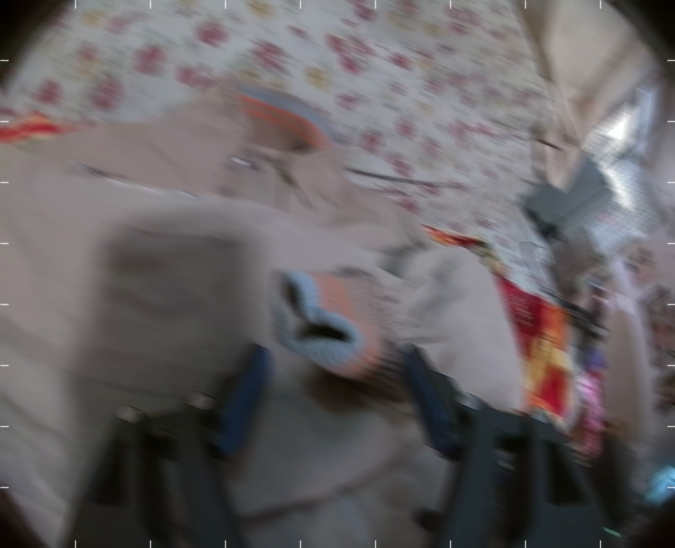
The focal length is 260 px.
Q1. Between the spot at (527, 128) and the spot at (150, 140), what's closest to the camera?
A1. spot at (150, 140)

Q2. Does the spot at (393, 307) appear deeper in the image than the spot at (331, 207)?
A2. No.

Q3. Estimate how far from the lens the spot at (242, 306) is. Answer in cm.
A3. 12.4

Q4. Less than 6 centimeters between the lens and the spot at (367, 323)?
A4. No.

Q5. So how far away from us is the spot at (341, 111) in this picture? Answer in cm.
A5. 23.3

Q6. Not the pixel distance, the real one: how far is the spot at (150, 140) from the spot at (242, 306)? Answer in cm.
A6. 14.2

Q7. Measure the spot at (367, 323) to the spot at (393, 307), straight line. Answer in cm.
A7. 2.6

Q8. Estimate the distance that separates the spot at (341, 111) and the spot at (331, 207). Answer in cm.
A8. 11.7

